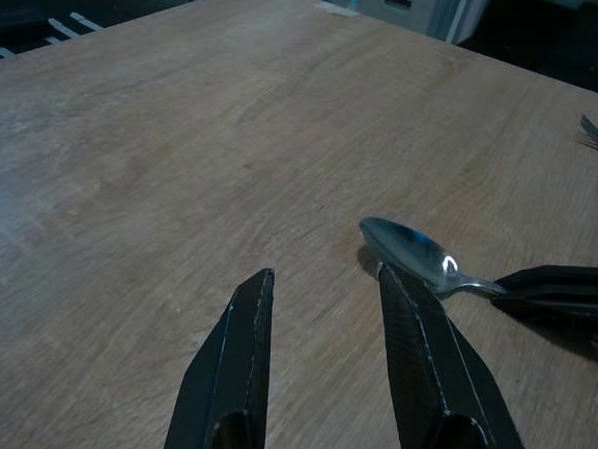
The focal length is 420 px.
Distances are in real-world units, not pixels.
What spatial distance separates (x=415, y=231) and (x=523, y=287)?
2.67 inches

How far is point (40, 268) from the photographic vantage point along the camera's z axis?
0.23 meters

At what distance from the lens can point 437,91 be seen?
418 mm

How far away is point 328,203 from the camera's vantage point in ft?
0.94

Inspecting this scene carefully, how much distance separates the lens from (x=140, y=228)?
0.25 metres

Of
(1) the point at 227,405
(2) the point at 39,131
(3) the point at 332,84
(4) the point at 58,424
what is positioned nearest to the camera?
(1) the point at 227,405

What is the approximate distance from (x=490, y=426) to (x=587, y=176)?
1.173 ft

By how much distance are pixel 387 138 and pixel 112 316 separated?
0.818ft

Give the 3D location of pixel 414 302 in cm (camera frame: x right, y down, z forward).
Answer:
(2.3, 1.6, 8.5)

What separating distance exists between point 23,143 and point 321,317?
9.57 inches

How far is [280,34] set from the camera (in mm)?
466

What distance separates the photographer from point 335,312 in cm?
22.8

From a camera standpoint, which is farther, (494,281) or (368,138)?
(368,138)

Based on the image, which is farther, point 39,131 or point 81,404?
point 39,131

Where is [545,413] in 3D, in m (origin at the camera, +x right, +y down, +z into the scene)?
(0.119, 0.091, 0.203)

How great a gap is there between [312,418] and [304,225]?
120mm

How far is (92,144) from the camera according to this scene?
0.30 meters

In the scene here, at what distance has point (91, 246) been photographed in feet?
0.79

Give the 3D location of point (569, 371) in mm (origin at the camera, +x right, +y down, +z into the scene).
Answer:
(141, 77, 220)

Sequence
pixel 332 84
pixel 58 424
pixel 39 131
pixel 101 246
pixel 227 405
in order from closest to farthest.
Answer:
pixel 227 405
pixel 58 424
pixel 101 246
pixel 39 131
pixel 332 84

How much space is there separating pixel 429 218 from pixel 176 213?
0.17 m

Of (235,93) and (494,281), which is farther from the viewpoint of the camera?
(235,93)

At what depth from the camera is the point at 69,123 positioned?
1.036 ft
